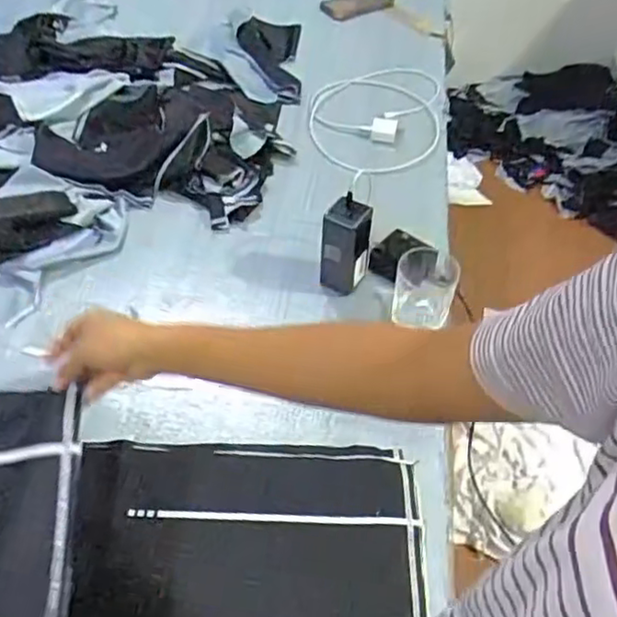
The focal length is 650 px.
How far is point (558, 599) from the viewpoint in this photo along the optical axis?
29.4cm

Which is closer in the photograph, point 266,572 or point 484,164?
point 266,572

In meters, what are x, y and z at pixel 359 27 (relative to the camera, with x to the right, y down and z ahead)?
(0.114, -0.618, 1.443)

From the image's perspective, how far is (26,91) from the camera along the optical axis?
1.14 meters

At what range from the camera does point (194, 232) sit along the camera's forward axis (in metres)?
1.01

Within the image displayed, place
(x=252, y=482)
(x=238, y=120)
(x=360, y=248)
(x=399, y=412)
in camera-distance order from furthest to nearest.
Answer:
(x=238, y=120) → (x=360, y=248) → (x=252, y=482) → (x=399, y=412)

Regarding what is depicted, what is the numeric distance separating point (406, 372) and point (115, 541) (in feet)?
1.30

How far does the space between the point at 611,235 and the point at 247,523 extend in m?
1.79

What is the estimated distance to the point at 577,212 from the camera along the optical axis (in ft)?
7.09

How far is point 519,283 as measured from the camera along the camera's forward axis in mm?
2010

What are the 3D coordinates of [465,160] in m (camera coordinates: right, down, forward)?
(0.561, -0.527, 2.322)

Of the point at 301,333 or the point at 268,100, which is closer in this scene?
the point at 301,333

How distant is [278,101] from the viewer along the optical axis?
123.4cm

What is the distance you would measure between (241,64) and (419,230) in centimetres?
48.7

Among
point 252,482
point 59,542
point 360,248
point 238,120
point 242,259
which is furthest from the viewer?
point 238,120

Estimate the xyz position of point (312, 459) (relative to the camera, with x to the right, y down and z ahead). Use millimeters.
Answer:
(4, 175, 751)

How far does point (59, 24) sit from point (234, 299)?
0.79 metres

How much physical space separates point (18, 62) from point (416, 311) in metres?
0.92

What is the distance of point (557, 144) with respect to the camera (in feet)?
7.34

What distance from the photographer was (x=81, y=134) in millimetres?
1102

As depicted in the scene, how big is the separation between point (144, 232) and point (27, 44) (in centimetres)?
57.0

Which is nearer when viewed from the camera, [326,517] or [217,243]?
[326,517]

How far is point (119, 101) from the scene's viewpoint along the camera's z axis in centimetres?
112.8
